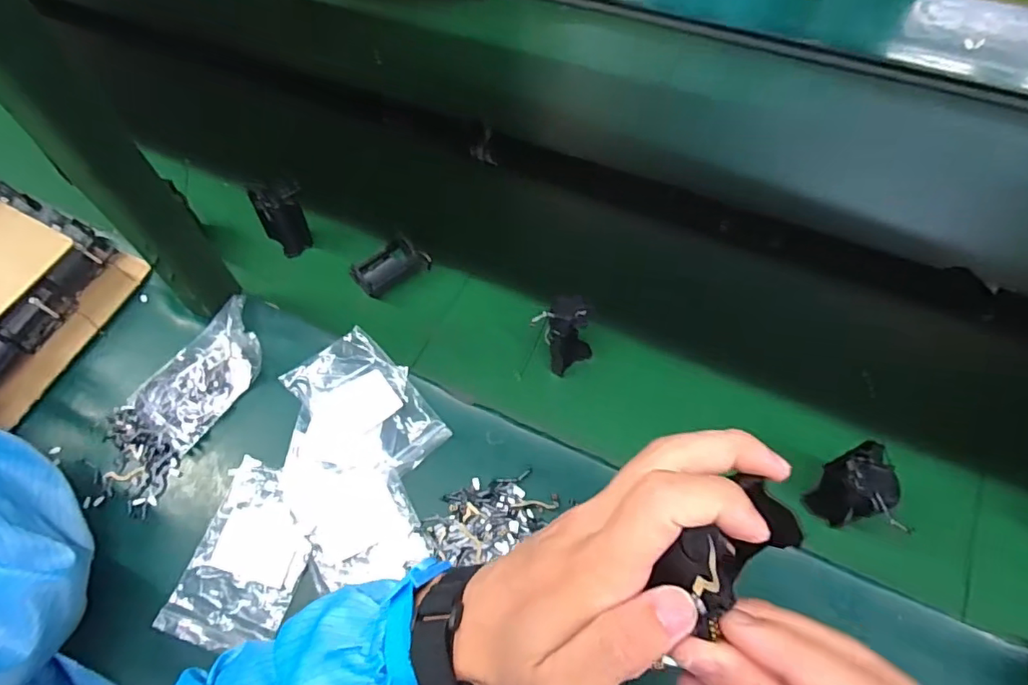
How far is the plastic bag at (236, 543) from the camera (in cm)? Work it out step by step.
Edge pixels: (277, 470), (189, 643)
Actual size ≈ 16.7 cm
Size in pixels = √((277 − 189)² + (643 − 470)²) = 194 px
Focal length ≈ 560 px
Depth = focal length × actual size / size in pixels = 560 × 16.7 / 194 = 48.2 cm
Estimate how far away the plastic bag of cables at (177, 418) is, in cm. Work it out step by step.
Edge pixels: (244, 318), (94, 504)
Actual size ≈ 23.0 cm
Size in pixels = √((244 − 94)² + (504 − 318)²) = 239 px
Depth = focal length × actual size / size in pixels = 560 × 23.0 / 239 = 53.9 cm
